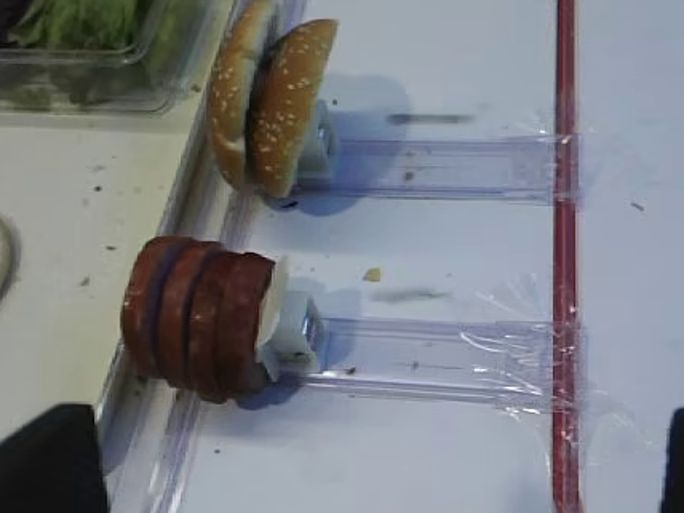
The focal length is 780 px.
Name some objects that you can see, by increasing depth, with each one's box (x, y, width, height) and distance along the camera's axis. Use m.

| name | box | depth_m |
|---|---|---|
| red sausage slice | [120, 237, 72, 140] | 0.303 |
| red sausage slice | [157, 241, 64, 147] | 0.312 |
| red sausage slice | [189, 251, 51, 152] | 0.314 |
| red sausage slice | [214, 253, 61, 143] | 0.314 |
| sesame burger bun | [248, 19, 91, 179] | 0.338 |

